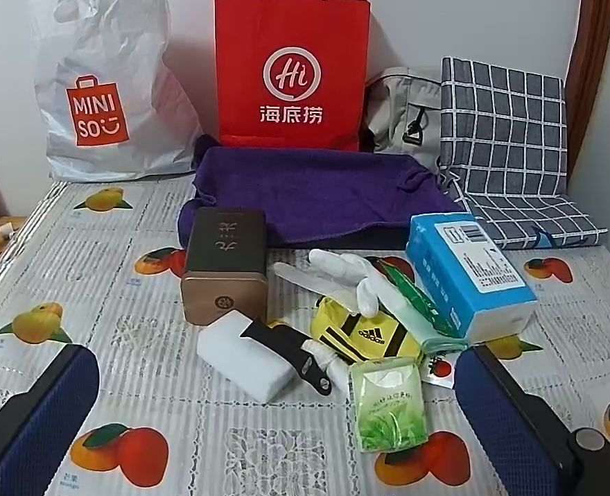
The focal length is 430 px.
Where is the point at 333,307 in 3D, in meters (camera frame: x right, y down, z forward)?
(0.027, 0.055, 0.390)

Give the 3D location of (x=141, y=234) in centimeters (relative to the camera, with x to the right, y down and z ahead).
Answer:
(-20.9, -1.6, 51.7)

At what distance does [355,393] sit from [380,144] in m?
0.498

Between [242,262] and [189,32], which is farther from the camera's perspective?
[189,32]

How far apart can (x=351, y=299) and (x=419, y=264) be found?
129mm

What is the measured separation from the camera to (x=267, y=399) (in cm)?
33.8

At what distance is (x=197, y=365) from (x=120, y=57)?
0.397 meters

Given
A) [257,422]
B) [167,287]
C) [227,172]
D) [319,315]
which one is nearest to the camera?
[257,422]

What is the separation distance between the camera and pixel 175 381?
35.3cm

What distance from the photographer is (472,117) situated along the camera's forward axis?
59.4 cm

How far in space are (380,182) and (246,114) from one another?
23.4 centimetres

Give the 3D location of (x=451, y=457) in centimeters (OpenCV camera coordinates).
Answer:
(12.5, 17.6, 31.4)

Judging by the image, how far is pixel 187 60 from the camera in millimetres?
672

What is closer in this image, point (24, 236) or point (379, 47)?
point (24, 236)

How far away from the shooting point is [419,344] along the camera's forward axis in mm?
375

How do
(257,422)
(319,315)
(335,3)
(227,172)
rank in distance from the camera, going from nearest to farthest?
(257,422), (319,315), (335,3), (227,172)

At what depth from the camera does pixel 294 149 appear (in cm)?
66.4

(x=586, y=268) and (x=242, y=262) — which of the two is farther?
(x=586, y=268)

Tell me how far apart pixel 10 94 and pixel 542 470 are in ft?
3.036

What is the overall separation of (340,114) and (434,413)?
0.464 m

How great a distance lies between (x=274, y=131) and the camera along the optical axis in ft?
2.138

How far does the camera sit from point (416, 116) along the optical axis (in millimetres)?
656

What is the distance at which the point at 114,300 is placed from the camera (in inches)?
16.68
